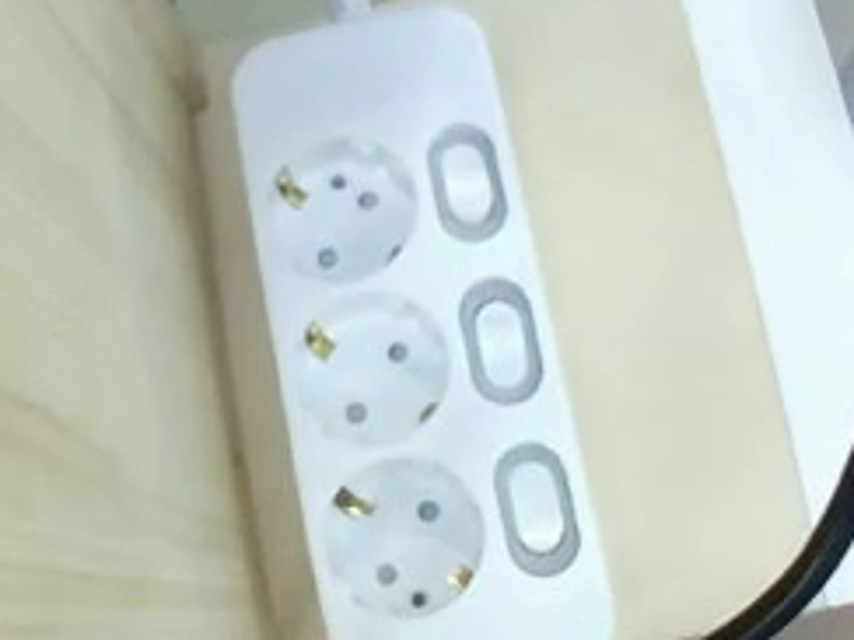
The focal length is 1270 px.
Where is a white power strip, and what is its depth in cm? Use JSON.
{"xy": [428, 417], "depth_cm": 30.2}
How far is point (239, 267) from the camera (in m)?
0.328
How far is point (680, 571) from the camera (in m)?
0.332
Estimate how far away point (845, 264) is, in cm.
34.3
